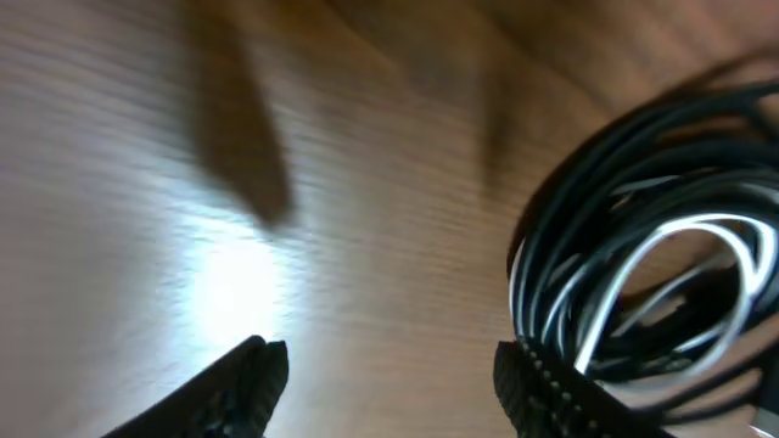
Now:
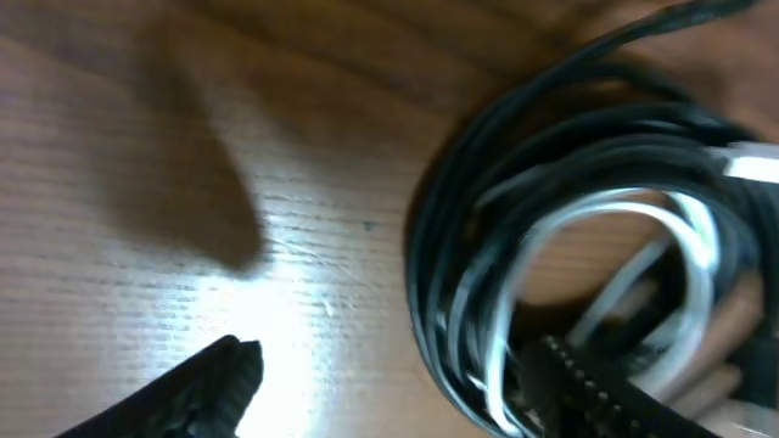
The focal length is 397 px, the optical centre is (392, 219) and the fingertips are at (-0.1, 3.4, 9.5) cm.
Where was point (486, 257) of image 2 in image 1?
[612, 247]
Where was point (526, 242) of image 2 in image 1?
[644, 242]
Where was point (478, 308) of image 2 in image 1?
[590, 290]
